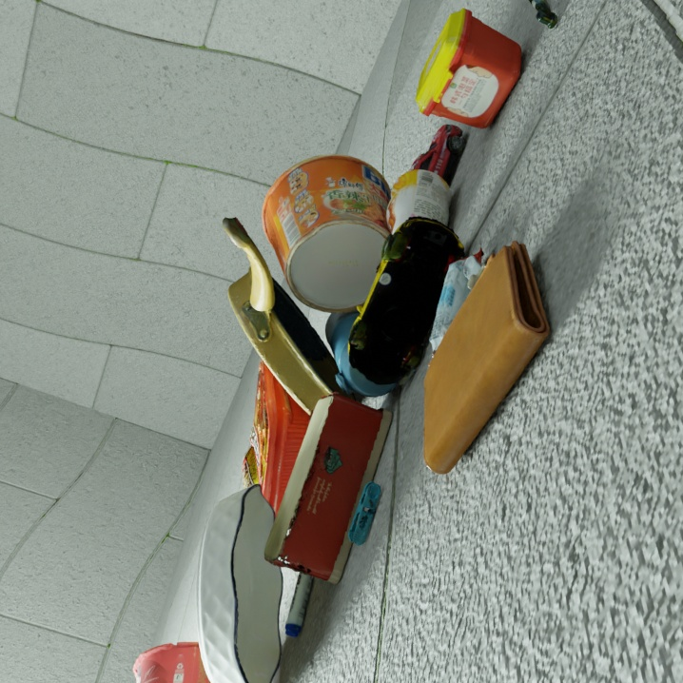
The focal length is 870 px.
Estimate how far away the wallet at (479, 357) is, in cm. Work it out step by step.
Edge pixels: (534, 272), (424, 460)
Physical size across the view ≈ 14.5 cm
Apparent size = sqrt((534 - 424)^2 + (460 - 272)^2) = 218 px
Distance = focal length * physical size / apparent size = 870 * 14.5 / 218 = 57.9 cm
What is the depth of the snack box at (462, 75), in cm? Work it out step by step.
Edge pixels: (471, 12), (421, 113)
Physical size across the view ≈ 10.8 cm
Apparent size = sqrt((471 - 421)^2 + (113 - 12)^2) = 113 px
Distance = focal length * physical size / apparent size = 870 * 10.8 / 113 = 83.2 cm
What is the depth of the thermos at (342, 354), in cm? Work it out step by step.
Edge pixels: (331, 314), (377, 397)
Physical size across the view ≈ 9.9 cm
Apparent size = sqrt((377 - 331)^2 + (397 - 314)^2) = 95 px
Distance = focal length * physical size / apparent size = 870 * 9.9 / 95 = 90.7 cm
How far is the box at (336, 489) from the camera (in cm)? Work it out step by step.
Edge pixels: (354, 401), (298, 571)
Physical size across the view ≈ 16.9 cm
Apparent size = sqrt((354 - 298)^2 + (571 - 401)^2) = 179 px
Distance = focal length * physical size / apparent size = 870 * 16.9 / 179 = 82.1 cm
